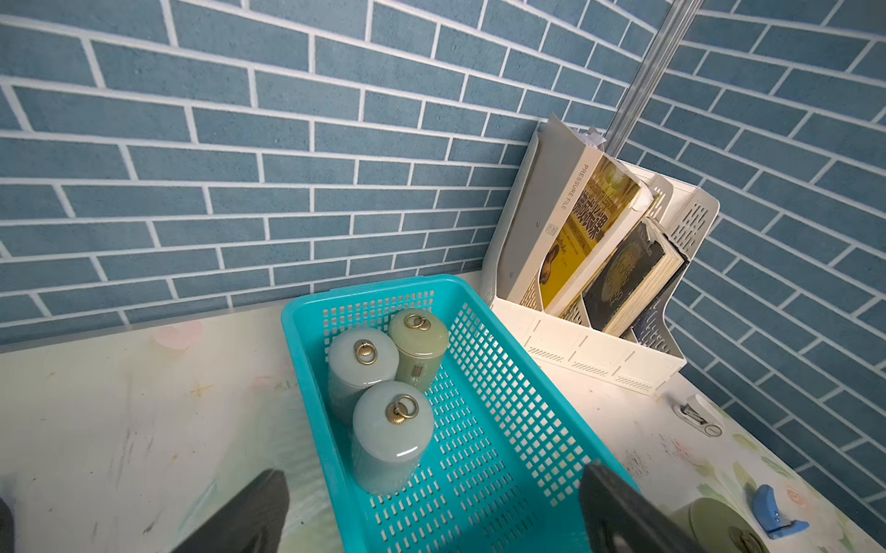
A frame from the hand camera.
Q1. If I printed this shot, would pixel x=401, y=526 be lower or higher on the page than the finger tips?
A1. Pixel x=401, y=526 is lower in the shot.

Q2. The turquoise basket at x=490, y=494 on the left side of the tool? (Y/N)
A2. N

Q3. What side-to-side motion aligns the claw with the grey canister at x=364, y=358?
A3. Estimate: 0.075 meters left.

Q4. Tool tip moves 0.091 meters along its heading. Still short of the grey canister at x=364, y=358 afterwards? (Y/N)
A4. Y

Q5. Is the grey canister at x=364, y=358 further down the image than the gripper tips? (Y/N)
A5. N.

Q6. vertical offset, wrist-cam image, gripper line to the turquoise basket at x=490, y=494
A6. I'd say 0.271 meters down.

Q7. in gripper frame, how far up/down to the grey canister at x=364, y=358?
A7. The gripper should go 0.123 meters down.

